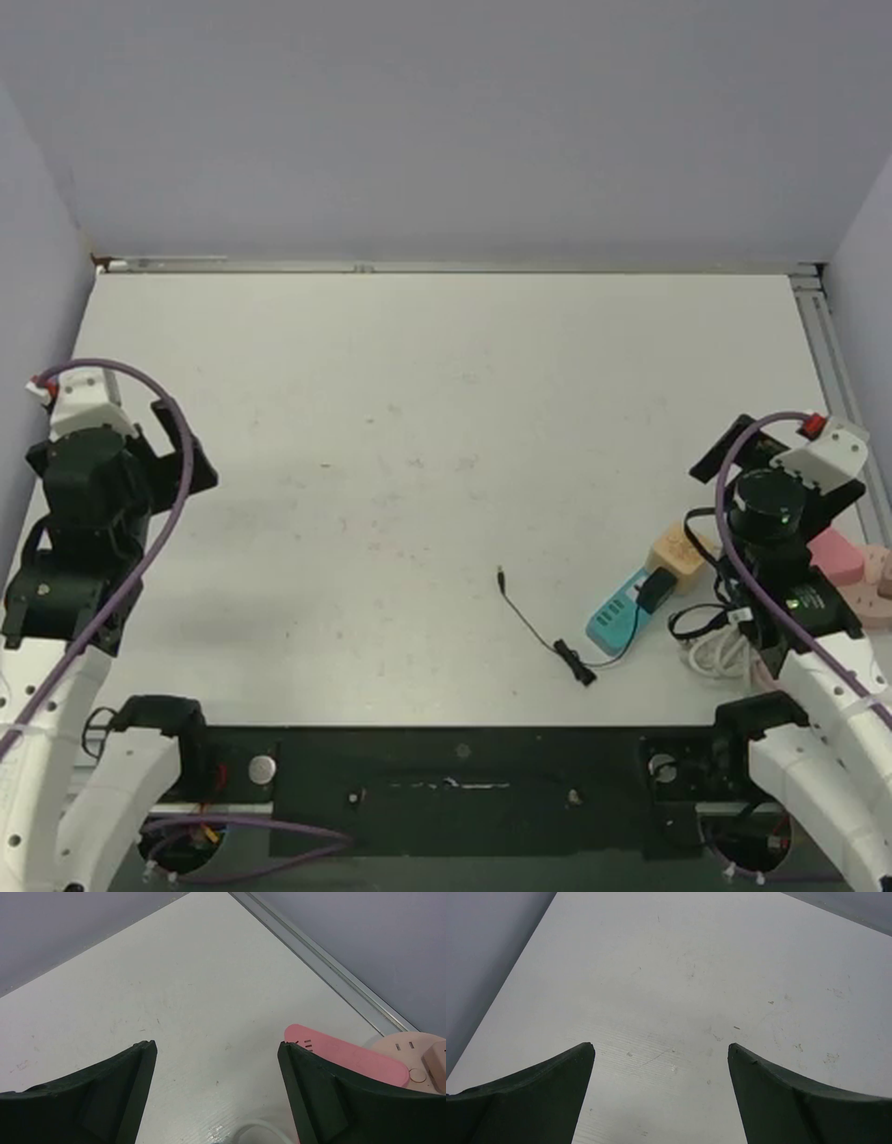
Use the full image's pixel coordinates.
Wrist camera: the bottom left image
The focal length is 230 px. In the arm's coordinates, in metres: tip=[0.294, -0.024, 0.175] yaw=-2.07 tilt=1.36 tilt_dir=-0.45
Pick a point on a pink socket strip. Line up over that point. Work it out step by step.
Pink socket strip: at (347, 1057)
Where the gripper would land: (247, 1091)
Error right in the picture: about 0.116 m
Error up in the picture: about 0.021 m
Picture right, in the arm's axes = (cos(yaw), sin(yaw)) = (cos(-2.07), sin(-2.07)) = (-0.479, -0.878)
Picture up, in the arm's axes = (-sin(yaw), cos(yaw)) = (0.878, -0.479)
Move = error right * picture right + error up * picture up = 0.116 * (-0.479, -0.878) + 0.021 * (0.878, -0.479) = (-0.037, -0.112) m
New position = tip + move = (0.294, -0.024) + (-0.037, -0.112) = (0.257, -0.136) m
Distance to move = sqrt((-0.037)^2 + (-0.112)^2) = 0.118 m
Already lined up (within 0.02 m)? 0.118 >= 0.02, so no
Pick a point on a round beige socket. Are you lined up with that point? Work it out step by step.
Round beige socket: at (409, 1054)
Where the gripper would land: (247, 1091)
Error right in the picture: about 0.182 m
Error up in the picture: about 0.023 m
Picture right, in the arm's axes = (cos(yaw), sin(yaw)) = (cos(-2.07), sin(-2.07)) = (-0.479, -0.878)
Picture up, in the arm's axes = (-sin(yaw), cos(yaw)) = (0.878, -0.479)
Move = error right * picture right + error up * picture up = 0.182 * (-0.479, -0.878) + 0.023 * (0.878, -0.479) = (-0.067, -0.171) m
New position = tip + move = (0.294, -0.024) + (-0.067, -0.171) = (0.227, -0.195) m
Distance to move = sqrt((-0.067)^2 + (-0.171)^2) = 0.184 m
Lined up (within 0.02 m)? 0.184 >= 0.02, so no
